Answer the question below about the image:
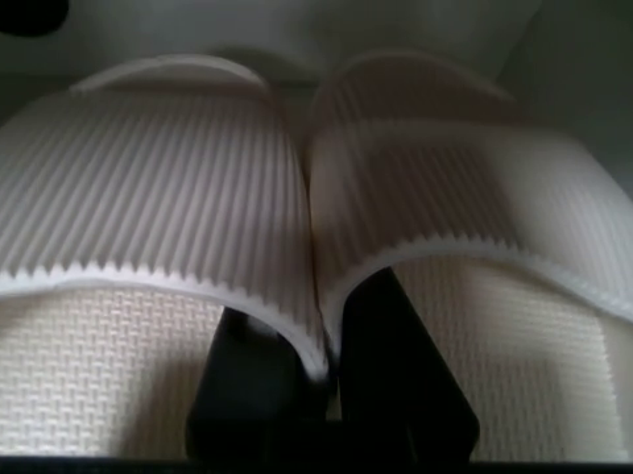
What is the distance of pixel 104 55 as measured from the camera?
211 millimetres

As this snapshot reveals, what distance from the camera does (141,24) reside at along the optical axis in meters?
0.201

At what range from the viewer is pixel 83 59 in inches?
8.32

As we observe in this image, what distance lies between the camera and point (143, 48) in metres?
0.211
